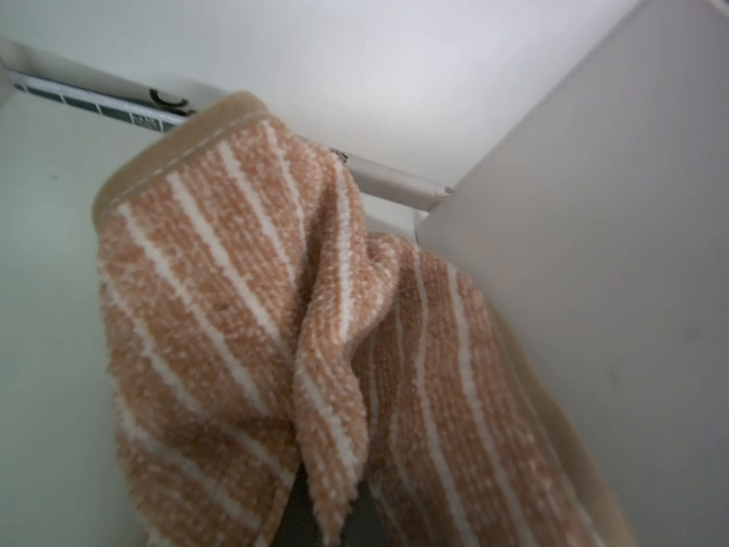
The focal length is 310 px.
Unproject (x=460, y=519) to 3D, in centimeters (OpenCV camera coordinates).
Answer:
(2.5, 6.3, 8.8)

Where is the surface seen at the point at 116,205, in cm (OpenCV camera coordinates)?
(-5.8, -1.5, 6.5)

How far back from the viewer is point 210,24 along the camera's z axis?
0.072 m

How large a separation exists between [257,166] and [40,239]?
2.67 inches

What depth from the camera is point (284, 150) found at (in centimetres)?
7.5

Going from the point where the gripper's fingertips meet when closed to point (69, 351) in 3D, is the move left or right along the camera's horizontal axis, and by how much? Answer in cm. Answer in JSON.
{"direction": "left", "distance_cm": 6.8}

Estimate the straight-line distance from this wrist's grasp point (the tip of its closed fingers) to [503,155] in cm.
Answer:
10.0

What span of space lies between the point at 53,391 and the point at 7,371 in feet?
0.037

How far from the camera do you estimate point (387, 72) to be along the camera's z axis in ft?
0.266

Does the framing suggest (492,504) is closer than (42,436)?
No

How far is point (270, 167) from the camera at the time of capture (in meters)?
0.076

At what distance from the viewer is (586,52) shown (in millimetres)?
77

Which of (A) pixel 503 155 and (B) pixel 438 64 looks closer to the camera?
(B) pixel 438 64

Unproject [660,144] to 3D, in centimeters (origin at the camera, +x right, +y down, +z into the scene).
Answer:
(5.9, -2.4, 6.9)

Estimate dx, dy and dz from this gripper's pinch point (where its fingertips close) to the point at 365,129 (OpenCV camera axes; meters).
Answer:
(0.010, -0.092, 0.002)

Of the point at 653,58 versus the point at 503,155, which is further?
the point at 503,155

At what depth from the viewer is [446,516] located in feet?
0.292

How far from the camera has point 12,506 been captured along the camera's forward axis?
0.060 m

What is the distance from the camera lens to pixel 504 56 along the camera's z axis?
0.077 metres

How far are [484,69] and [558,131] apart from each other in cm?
2.5

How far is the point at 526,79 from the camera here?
8.3cm

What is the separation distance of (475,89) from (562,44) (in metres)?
0.019

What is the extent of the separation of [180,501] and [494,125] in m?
0.136

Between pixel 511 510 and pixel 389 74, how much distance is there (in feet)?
0.366
